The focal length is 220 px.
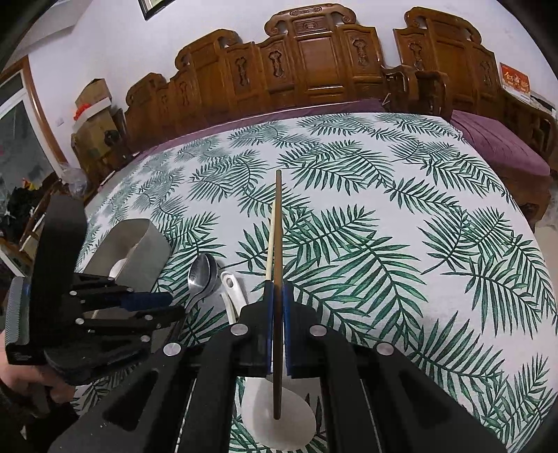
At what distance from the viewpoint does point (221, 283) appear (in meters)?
0.223

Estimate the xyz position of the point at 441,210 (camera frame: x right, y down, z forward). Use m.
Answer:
(0.202, -0.030, 0.208)

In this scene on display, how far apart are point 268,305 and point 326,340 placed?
3.5 centimetres

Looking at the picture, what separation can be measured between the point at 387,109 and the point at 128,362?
1112mm

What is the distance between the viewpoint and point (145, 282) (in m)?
0.231

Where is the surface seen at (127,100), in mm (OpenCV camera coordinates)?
(-1382, -1244, 1314)

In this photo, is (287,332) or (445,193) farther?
(445,193)

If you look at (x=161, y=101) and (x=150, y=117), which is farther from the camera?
(x=150, y=117)

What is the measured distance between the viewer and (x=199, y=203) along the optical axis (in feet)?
1.149

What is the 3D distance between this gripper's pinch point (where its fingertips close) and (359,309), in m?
0.082

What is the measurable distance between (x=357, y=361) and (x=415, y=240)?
176 millimetres

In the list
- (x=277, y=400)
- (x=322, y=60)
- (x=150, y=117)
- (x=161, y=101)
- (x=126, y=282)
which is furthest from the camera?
(x=150, y=117)

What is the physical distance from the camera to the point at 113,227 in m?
0.282

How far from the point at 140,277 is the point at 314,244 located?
0.698 ft

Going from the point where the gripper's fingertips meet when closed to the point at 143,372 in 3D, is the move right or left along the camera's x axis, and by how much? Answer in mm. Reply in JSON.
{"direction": "left", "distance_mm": 47}

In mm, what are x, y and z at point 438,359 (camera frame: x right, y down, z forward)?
(127, 98, 112)

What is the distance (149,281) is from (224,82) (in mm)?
1355

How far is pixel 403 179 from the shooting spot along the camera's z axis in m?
0.263

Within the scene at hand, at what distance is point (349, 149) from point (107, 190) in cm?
92.0

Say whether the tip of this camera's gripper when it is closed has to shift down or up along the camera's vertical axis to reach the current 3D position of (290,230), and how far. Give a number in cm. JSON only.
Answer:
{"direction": "up", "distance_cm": 4.2}

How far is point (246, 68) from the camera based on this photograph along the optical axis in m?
1.006

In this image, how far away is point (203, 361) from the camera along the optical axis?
6.1 cm

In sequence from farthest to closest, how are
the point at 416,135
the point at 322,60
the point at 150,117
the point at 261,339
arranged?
1. the point at 150,117
2. the point at 322,60
3. the point at 416,135
4. the point at 261,339

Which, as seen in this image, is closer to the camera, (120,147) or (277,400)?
(277,400)

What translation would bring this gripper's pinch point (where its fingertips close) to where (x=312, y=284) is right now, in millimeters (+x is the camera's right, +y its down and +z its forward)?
(31, 10, 66)

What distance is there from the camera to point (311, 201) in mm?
278

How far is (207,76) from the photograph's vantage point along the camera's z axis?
1.084 meters
